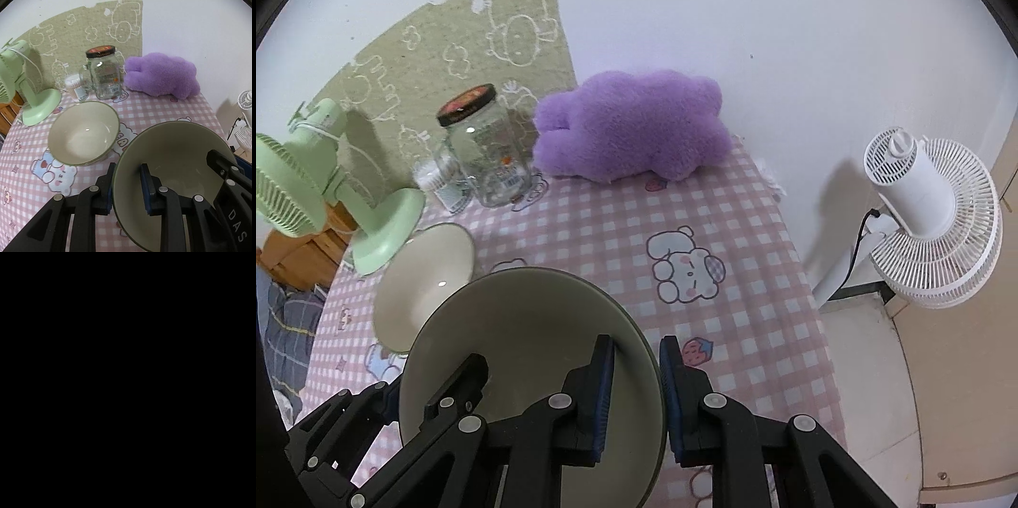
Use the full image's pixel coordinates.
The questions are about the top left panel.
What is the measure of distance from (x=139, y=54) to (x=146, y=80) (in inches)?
4.27

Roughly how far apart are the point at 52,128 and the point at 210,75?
53.5 centimetres

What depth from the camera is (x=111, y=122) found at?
19.9 centimetres

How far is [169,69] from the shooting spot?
10.74 inches

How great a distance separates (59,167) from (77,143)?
0.069 meters

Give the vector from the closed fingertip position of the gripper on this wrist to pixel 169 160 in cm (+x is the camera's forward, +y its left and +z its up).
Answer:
(0.4, -5.0, 0.5)

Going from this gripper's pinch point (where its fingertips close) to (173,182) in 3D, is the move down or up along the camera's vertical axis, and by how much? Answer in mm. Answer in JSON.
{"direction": "down", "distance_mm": 23}

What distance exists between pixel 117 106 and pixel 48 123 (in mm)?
206

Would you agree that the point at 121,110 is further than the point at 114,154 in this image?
Yes

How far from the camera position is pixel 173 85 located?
0.292m

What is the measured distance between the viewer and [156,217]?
10.1 centimetres

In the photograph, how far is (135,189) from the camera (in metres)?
0.106

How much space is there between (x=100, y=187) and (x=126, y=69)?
0.319m

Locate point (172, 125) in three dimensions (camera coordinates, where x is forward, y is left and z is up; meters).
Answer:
(0.115, -0.048, 0.001)

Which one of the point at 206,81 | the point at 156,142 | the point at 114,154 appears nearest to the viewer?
the point at 156,142

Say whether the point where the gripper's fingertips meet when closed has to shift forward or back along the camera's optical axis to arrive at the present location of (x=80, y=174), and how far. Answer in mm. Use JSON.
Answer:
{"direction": "forward", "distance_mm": 74}

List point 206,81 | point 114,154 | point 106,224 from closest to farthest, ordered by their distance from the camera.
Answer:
point 106,224 → point 114,154 → point 206,81

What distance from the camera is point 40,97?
13.55 inches

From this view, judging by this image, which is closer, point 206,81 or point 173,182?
point 173,182

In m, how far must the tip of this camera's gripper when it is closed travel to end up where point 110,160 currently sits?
0.098

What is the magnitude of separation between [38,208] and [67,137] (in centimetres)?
17.2

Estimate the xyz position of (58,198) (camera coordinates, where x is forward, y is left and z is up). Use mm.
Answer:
(60, 47, -48)

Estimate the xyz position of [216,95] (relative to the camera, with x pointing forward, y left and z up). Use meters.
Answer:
(0.424, -0.419, 0.152)

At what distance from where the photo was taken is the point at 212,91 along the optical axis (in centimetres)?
41.0

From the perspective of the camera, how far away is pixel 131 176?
4.11 inches

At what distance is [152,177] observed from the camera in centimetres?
9.1

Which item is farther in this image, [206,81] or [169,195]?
[206,81]
